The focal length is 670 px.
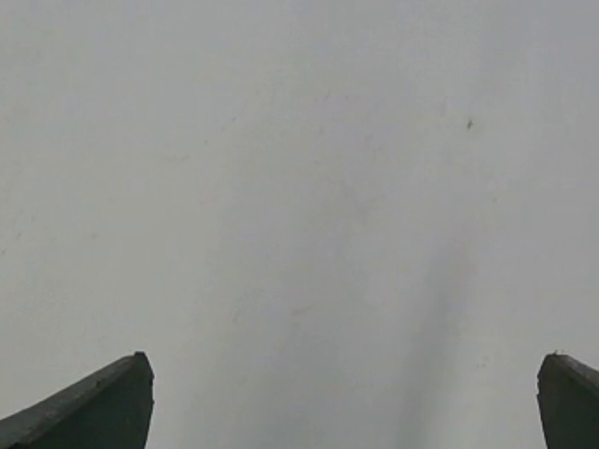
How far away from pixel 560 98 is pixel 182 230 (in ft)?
0.939

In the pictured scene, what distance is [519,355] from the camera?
1.334 ft

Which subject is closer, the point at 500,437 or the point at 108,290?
the point at 500,437

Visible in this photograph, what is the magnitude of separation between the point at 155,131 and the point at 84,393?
16.22 inches

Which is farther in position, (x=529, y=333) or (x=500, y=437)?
(x=529, y=333)

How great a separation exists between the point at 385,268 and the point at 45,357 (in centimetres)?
23.1

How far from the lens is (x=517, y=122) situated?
0.479m

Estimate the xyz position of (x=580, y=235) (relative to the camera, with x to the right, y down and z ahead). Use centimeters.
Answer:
(18.8, 0.7, 43.7)

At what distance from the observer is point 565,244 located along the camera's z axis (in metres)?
0.435

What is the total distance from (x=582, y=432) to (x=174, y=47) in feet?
1.592

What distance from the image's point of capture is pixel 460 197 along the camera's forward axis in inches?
18.07

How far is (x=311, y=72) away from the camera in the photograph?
51.8cm

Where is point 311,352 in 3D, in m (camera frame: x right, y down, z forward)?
(0.008, 0.082, 0.424)

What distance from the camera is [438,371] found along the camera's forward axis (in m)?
0.409

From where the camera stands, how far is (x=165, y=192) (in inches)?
19.20

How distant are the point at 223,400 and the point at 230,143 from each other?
18.7cm

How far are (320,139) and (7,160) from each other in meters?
0.231

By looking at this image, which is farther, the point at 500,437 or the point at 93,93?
the point at 93,93

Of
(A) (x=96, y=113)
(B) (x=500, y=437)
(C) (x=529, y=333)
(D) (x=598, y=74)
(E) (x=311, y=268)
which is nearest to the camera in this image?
(B) (x=500, y=437)

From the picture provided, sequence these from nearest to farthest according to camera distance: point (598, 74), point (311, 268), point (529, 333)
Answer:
point (529, 333), point (311, 268), point (598, 74)

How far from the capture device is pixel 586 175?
45.5 cm

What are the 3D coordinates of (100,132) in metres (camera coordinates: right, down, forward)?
(-0.146, -0.067, 0.517)

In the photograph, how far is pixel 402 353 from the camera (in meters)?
0.416
